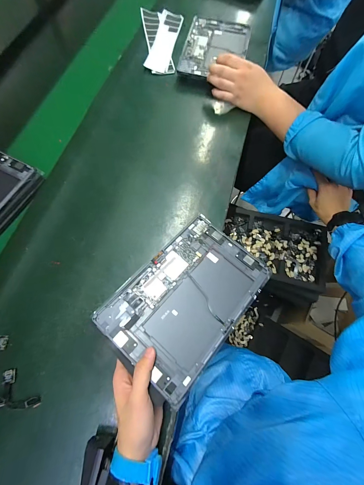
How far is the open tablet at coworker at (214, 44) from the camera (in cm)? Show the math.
Endpoints: (183, 45), (246, 55)
True size: about 17.9 cm
Size in the image = sqrt((246 - 183)^2 + (55 - 45)^2) = 64 px
Focal length: about 220 px
Distance from the camera = focal length * true size / size in the image = 220 * 17.9 / 64 = 61.5 cm
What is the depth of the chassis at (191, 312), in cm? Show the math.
Endpoints: (246, 250), (127, 369)
True size: about 27.4 cm
Size in the image = sqrt((246 - 127)^2 + (369 - 250)^2) = 168 px
Distance from the camera = focal length * true size / size in the image = 220 * 27.4 / 168 = 35.9 cm
